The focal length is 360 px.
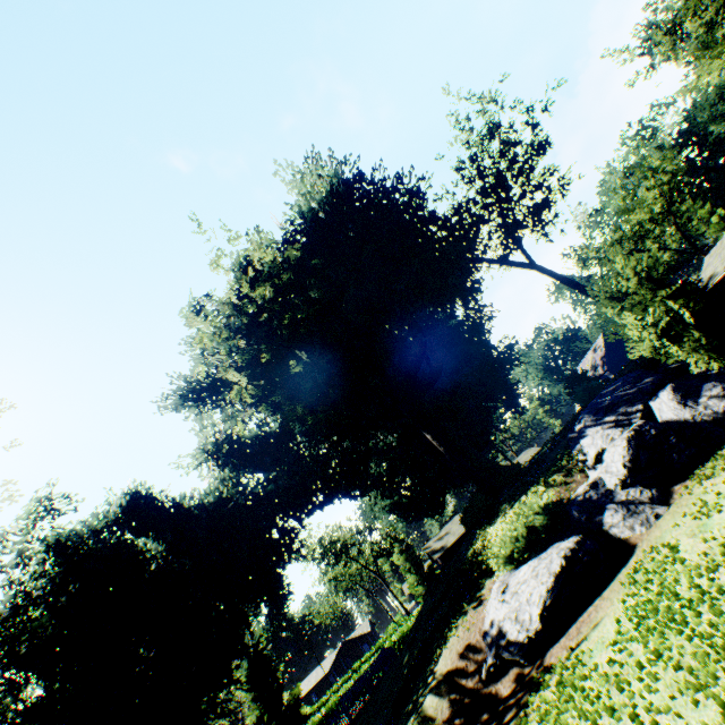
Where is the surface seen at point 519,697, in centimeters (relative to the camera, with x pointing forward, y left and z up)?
(745, -322, -688)

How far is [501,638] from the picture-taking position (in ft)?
29.7

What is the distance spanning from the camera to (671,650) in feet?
16.3

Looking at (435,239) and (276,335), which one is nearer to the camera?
(435,239)

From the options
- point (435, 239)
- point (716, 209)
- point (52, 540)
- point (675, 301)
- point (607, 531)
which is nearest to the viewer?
point (675, 301)

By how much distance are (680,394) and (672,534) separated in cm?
510

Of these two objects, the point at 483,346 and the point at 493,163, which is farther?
the point at 483,346

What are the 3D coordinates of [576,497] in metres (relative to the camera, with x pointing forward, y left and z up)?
(11.29, -6.65, -4.22)

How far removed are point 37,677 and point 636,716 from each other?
1592 inches

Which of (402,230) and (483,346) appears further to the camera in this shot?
(483,346)

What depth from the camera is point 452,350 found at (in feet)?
134

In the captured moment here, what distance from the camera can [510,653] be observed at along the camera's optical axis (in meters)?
8.60

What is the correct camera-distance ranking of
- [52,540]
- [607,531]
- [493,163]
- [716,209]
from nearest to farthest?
[607,531]
[493,163]
[52,540]
[716,209]

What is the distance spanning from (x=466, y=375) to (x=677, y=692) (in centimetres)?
3737

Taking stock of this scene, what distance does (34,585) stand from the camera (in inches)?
1085

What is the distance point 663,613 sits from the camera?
18.8ft

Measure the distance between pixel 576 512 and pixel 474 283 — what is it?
75.7 feet

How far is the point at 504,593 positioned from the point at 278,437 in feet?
72.8

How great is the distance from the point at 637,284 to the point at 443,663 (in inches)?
462

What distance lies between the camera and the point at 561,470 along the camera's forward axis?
13.3 m

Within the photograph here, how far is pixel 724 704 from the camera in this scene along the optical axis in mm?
3695

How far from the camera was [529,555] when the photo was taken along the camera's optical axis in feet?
36.0

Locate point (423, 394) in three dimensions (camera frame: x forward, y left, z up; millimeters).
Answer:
(31797, -5316, -2832)
